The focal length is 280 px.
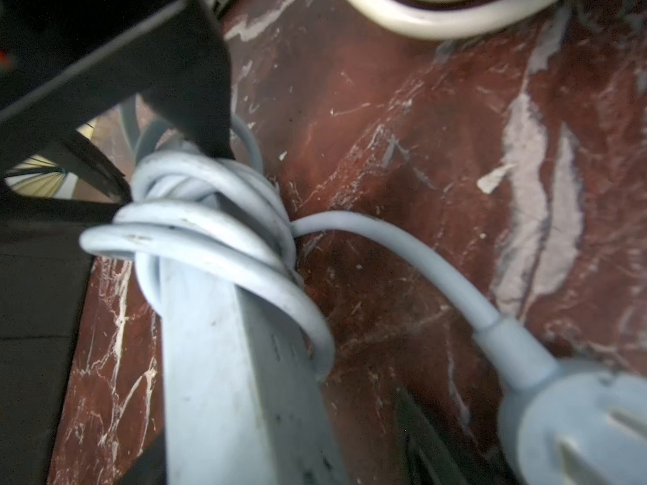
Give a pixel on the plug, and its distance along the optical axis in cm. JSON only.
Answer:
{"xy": [592, 425], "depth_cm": 6.2}

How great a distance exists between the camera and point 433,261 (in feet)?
0.32

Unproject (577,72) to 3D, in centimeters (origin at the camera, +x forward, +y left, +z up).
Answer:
(9.1, -7.6, 4.8)

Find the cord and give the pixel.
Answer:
[205, 220]

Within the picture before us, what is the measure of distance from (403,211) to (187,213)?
3.13 inches

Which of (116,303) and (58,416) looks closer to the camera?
(116,303)

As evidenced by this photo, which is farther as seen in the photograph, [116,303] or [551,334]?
[116,303]

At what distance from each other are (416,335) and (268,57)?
0.17 m

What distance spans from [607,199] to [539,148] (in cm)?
2.2

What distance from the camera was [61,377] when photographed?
0.28 metres

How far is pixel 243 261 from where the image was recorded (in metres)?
0.07

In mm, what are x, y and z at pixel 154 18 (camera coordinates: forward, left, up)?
(47, 30, 37)

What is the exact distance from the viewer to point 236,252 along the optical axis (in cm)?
6.8

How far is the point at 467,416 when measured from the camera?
0.300ft

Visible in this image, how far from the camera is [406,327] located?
0.346ft

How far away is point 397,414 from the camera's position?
102 mm

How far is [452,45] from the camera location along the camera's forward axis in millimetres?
113

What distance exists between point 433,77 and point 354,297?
0.292 ft

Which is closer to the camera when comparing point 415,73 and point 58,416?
point 415,73
